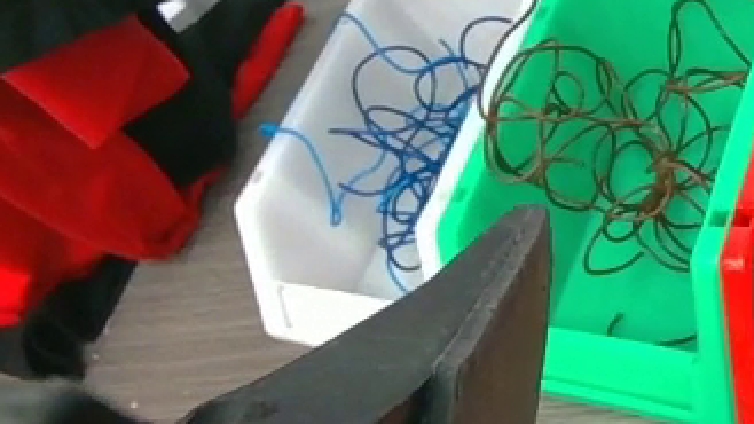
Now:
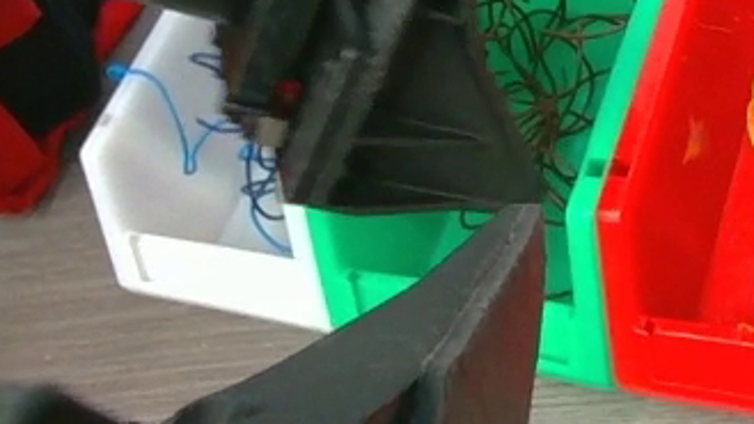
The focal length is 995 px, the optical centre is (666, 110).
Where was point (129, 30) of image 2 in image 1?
[264, 91]
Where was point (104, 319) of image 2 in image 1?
[237, 357]
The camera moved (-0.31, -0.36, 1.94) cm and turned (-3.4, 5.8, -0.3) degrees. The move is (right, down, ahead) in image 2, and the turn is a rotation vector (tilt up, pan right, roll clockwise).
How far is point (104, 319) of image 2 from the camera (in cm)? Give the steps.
Same point in image 1: (237, 357)
Lens distortion: small
With the camera's turn undone = (237, 357) rotated by (3.4, -5.8, 0.3) degrees = (117, 303)
Shift in y = 303 - 319 = -16 px
Pixels from centre = 303 - 110 = 193 px
Depth = (focal length * move down - pixels from centre * move ahead) / shift = (995 * (-0.36) - 193 * 1.94) / (-16) = (-358.2 - 374.42) / (-16) = -732.62 / (-16) = 45.8 cm
